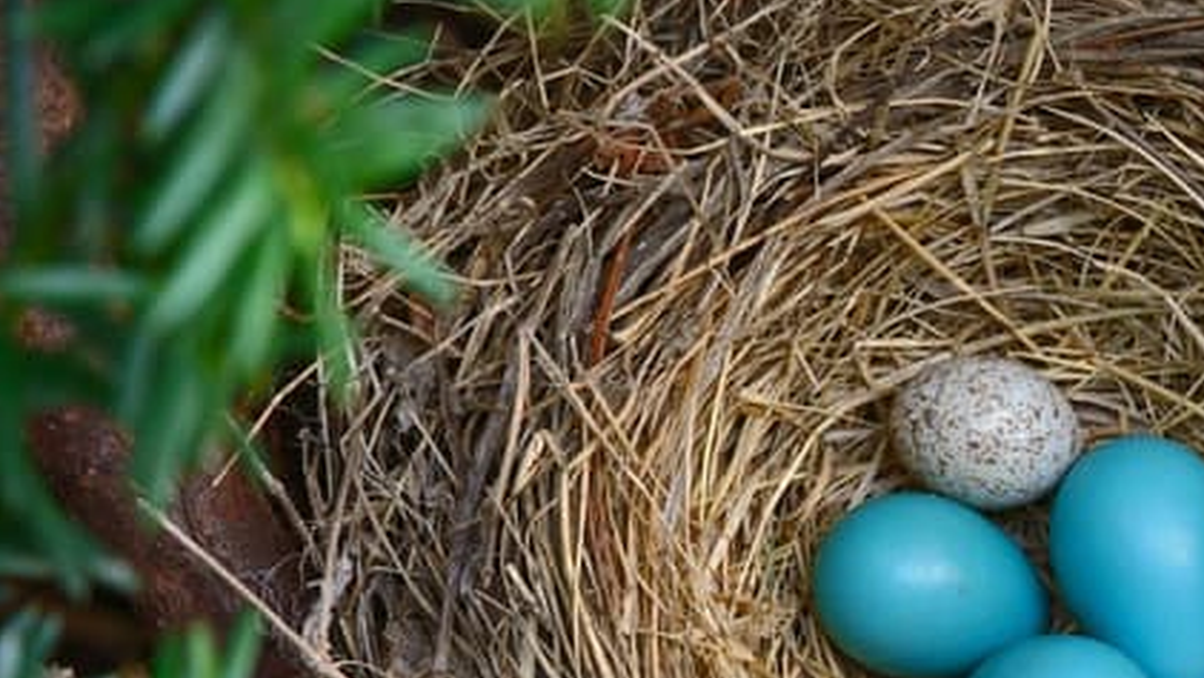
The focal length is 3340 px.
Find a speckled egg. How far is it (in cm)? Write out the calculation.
Pixel: (985, 430)
Opposite edges: (890, 413), (1079, 447)
Apparent size = sqrt((1079 - 890)**2 + (447 - 413)**2) = 192 px
Physical size ~ 2.0 cm
Distance = focal length * physical size / apparent size = 3340 * 2.0 / 192 = 34.8 cm
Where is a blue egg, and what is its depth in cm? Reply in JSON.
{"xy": [1153, 562], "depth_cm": 34.7}
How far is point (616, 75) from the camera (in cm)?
32.4
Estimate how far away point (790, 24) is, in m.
0.329
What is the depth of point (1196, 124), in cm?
34.0
